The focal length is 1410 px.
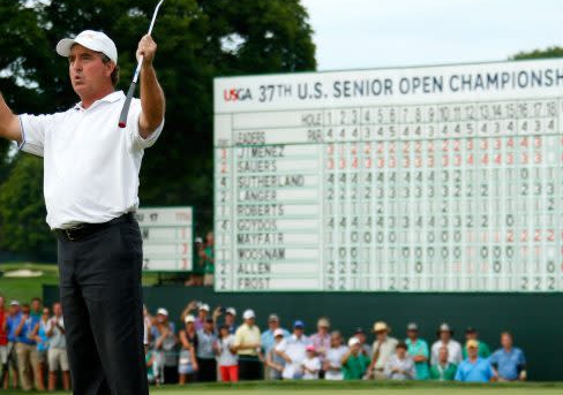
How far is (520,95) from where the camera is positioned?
2389 centimetres

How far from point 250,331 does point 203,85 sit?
10688 millimetres

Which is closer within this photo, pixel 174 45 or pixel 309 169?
pixel 309 169

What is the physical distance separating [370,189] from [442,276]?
2043 millimetres

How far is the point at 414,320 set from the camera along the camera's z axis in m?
25.2

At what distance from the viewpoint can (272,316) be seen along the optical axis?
25.0m

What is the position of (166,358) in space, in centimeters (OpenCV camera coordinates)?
(-212, 298, 2591)

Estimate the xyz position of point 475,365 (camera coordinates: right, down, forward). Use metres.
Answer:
(2.99, 2.59, 21.58)

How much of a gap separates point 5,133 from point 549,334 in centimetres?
1827

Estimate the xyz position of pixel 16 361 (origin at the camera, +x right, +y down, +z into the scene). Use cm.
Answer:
(-532, 329, 2825)

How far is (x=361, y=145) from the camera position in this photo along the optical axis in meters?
25.2

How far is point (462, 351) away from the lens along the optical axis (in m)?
23.3

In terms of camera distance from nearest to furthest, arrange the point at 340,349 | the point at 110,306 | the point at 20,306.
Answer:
the point at 110,306 < the point at 340,349 < the point at 20,306

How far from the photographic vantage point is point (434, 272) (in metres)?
24.9

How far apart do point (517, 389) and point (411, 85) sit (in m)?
9.38

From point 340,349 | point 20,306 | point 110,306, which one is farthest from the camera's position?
point 20,306

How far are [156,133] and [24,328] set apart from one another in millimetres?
21204

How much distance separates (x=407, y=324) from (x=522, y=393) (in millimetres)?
10123

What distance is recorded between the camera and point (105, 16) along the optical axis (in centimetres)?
3223

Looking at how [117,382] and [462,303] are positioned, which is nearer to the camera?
[117,382]

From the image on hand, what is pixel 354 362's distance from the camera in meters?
23.1

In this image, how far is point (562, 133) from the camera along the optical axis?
77.4ft

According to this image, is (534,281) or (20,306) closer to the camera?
(534,281)
